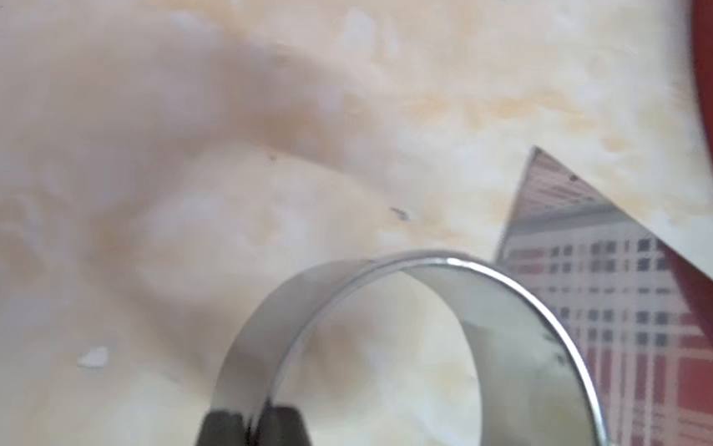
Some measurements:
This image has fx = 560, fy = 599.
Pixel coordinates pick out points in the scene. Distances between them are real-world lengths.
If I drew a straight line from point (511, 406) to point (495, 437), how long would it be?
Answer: About 0.9 cm
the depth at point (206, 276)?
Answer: About 15.9 cm
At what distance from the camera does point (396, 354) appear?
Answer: About 18.5 cm
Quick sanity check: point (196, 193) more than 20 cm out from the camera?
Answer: No
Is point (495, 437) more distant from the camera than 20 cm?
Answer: No
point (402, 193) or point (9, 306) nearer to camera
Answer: Point (9, 306)
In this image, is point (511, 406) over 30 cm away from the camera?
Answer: No
